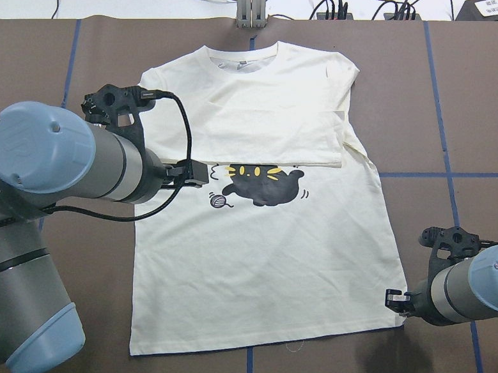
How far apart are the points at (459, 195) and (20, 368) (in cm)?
80.3
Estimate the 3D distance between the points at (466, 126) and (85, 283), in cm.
82.6
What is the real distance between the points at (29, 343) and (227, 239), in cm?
46.8
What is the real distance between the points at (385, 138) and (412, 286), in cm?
31.6
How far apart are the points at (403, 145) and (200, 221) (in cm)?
44.5
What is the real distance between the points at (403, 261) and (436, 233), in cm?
20.2
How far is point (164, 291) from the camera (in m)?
0.812
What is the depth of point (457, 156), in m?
0.923
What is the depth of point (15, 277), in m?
0.415
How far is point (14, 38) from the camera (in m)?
1.021
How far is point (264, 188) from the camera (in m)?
0.888
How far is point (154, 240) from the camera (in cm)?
84.6
